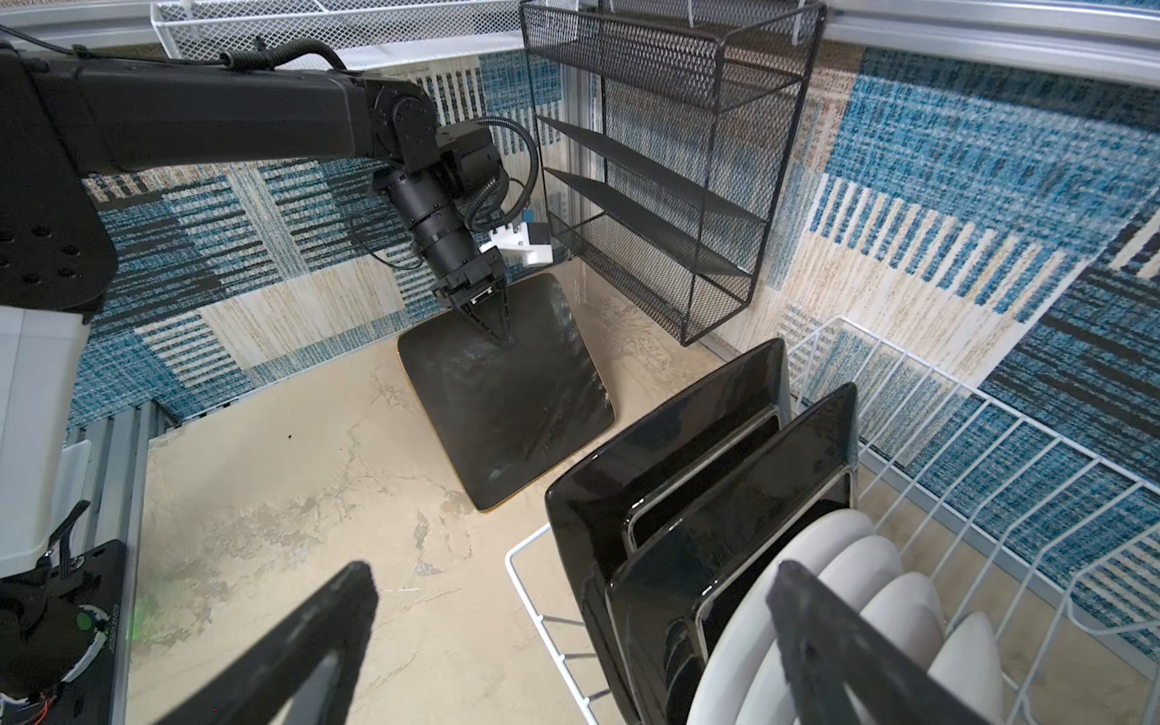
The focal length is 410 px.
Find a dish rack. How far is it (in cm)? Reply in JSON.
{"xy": [1017, 509], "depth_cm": 40.4}
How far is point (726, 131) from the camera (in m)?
0.512
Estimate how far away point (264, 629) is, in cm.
38.6
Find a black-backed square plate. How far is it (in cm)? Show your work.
Position in the image: (517, 406)
Endpoints: (433, 426), (588, 352)
Span in the image = sqrt((588 - 433)^2 + (426 - 352)^2) = 172 px
Actual span: about 20.1 cm
Distance = focal length * actual span / span in the image = 410 * 20.1 / 172 = 47.9 cm
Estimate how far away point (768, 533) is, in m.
0.229
